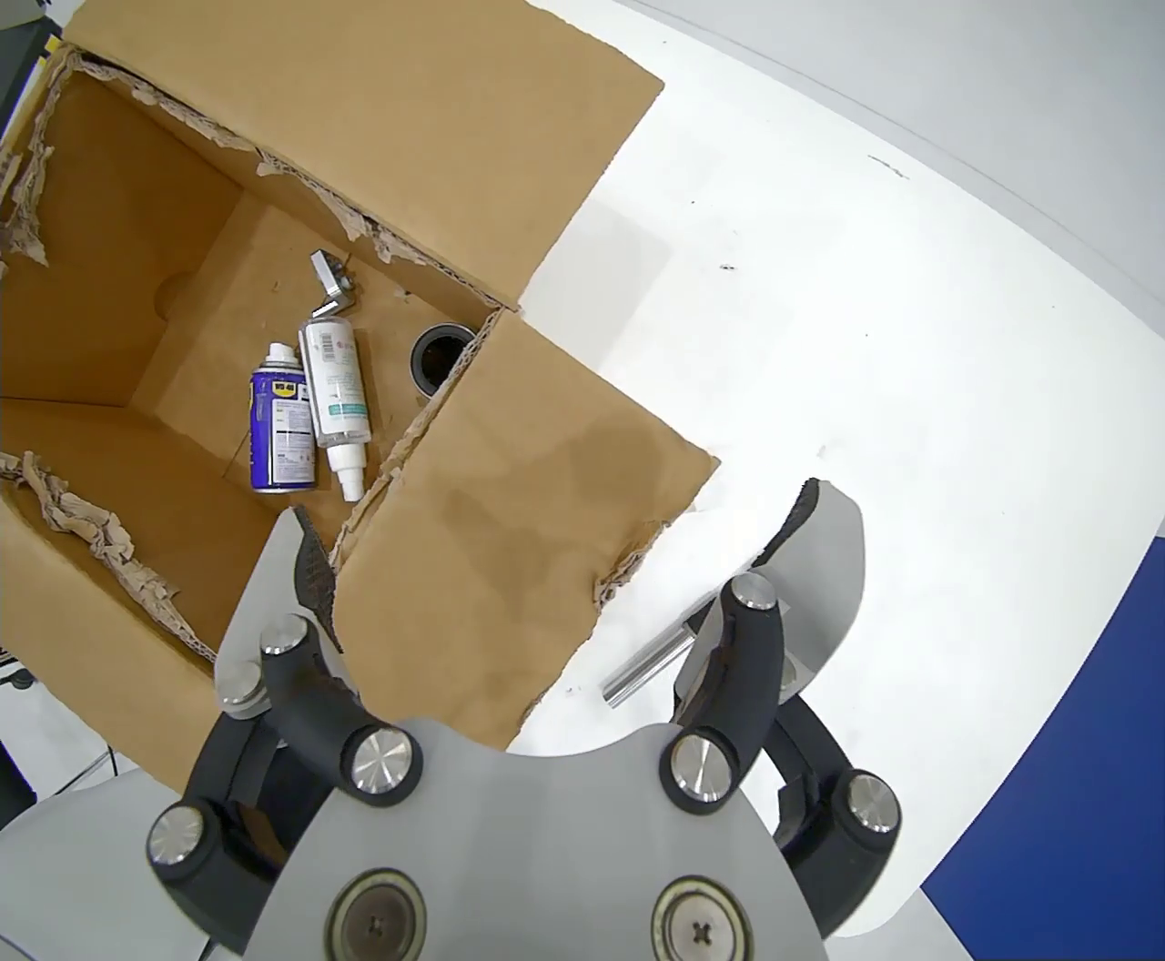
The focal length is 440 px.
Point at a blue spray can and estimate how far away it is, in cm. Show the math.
Location: (280, 431)
Edges: (281, 343), (283, 492)
Size in the image = √((283 - 281)² + (492 - 343)²) = 149 px
True size ≈ 11.3 cm
Distance from the camera = focal length · true size / size in the image = 440 · 11.3 / 149 = 33.4 cm
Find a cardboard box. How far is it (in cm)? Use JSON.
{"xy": [179, 161], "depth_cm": 28.6}
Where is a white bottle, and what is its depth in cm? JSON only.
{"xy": [325, 341], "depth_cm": 31.6}
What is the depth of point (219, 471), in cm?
35.7
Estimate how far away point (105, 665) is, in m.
0.218
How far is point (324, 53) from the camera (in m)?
0.183
